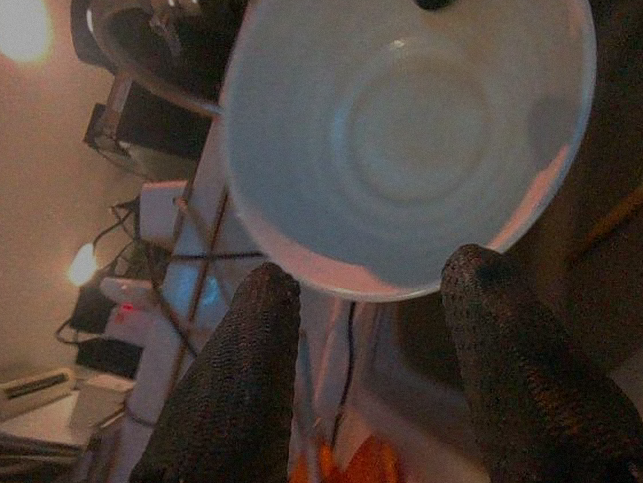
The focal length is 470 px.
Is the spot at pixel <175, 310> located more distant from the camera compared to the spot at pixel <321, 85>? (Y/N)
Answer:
Y
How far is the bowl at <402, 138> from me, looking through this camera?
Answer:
23.3cm
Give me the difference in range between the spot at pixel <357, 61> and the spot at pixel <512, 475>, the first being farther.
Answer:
17.3cm
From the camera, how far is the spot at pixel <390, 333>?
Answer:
43.2cm
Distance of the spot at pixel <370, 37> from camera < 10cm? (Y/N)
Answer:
N
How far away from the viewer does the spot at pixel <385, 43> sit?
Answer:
22.9cm
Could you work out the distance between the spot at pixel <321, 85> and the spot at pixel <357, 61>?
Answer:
2.2cm
